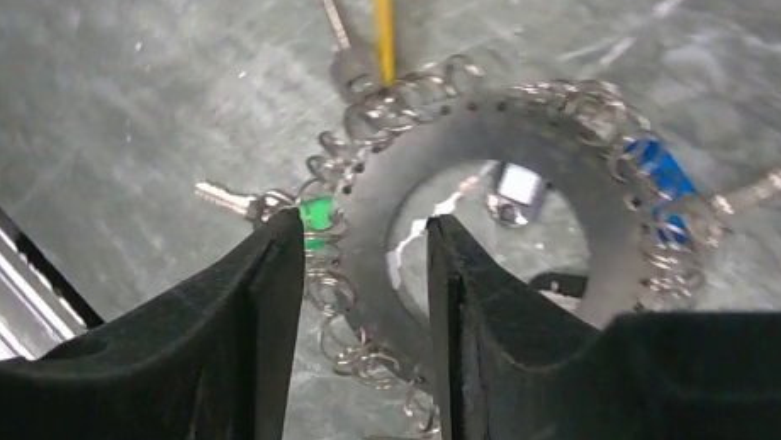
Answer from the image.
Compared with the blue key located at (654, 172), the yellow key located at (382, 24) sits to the left in the photo.
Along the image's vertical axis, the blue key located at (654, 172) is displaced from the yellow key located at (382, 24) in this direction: down.
